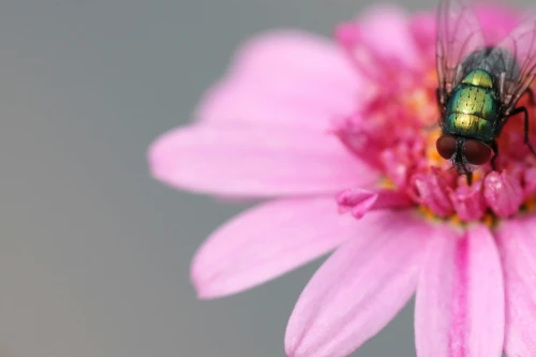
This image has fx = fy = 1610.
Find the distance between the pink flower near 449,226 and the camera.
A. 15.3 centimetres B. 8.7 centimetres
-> B
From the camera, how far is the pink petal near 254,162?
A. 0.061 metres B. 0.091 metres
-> B
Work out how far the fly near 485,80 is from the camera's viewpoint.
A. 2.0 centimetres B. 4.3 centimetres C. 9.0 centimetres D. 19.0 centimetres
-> C
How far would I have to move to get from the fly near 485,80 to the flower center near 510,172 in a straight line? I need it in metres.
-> 0.005 metres
